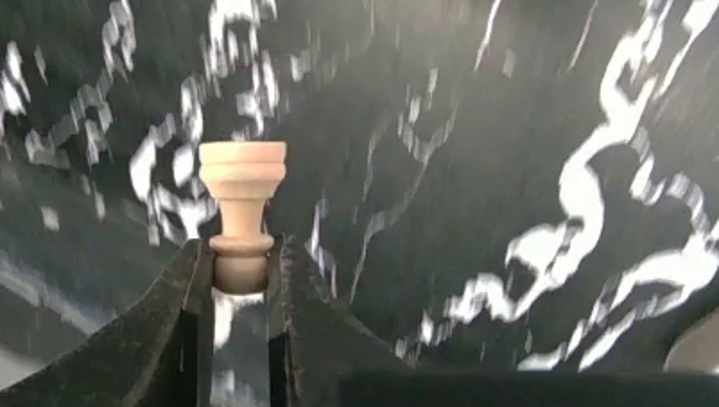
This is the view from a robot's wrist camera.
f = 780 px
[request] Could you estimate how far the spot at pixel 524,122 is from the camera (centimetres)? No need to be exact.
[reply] About 27 centimetres
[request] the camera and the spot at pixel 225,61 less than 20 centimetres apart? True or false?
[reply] False
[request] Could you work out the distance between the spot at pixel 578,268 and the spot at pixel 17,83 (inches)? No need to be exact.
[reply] About 9 inches
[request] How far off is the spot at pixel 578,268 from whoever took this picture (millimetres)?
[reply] About 294 millimetres
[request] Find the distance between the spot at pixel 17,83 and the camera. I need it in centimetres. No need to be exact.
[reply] About 31 centimetres
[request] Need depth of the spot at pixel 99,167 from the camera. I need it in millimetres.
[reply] About 318 millimetres
